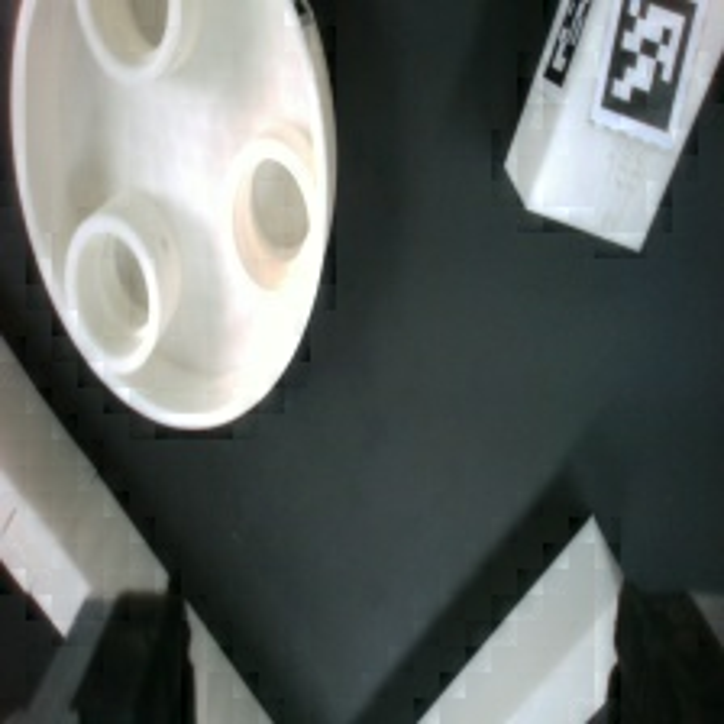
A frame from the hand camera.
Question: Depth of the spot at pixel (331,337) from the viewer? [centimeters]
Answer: 20.5 centimeters

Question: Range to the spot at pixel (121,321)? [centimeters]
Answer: 18.8 centimeters

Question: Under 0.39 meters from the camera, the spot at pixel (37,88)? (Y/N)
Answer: Y

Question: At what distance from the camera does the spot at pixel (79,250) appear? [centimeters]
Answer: 17.0 centimeters

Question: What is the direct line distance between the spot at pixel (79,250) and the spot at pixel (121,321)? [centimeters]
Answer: 2.3 centimeters

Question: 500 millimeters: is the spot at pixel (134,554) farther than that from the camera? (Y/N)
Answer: N

